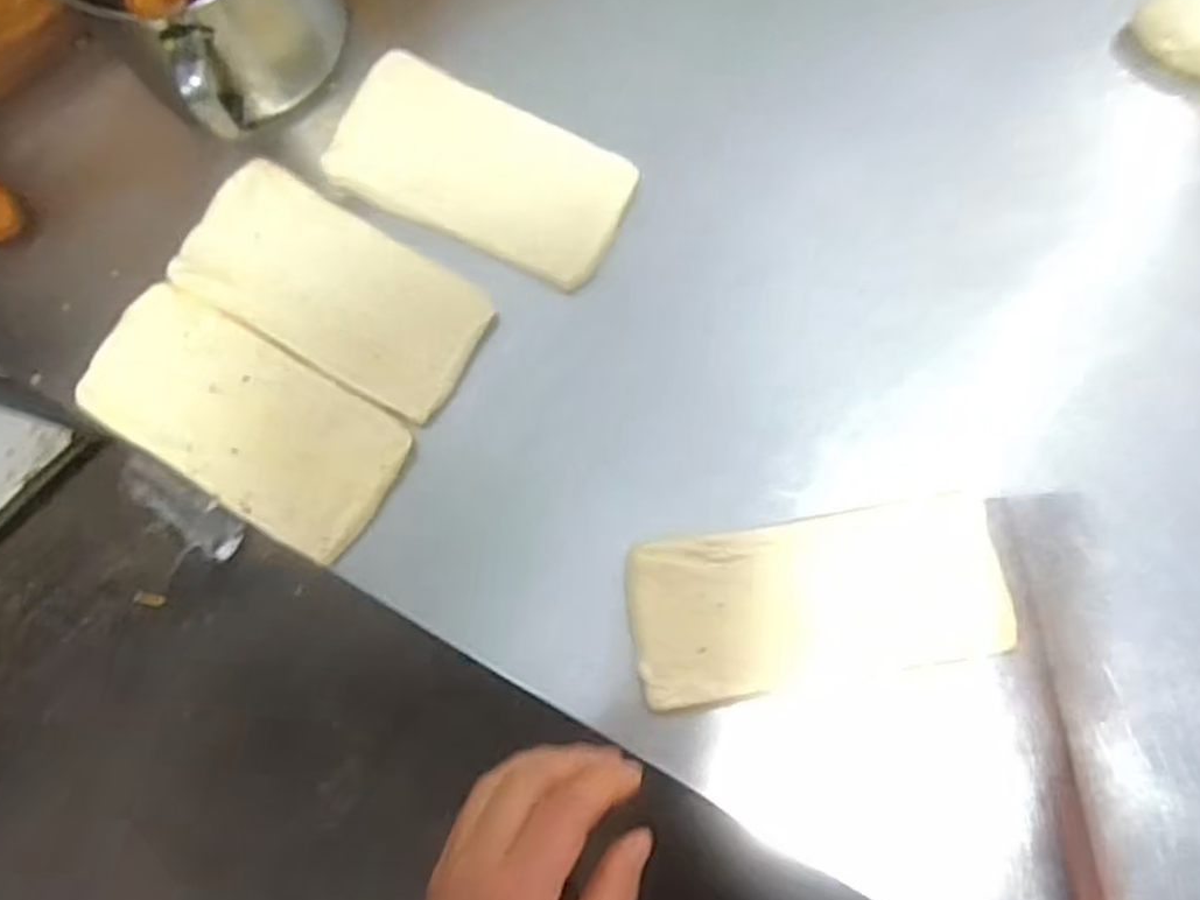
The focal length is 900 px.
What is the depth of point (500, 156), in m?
0.536
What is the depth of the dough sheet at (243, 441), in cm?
50.5
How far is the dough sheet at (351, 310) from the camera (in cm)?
51.7
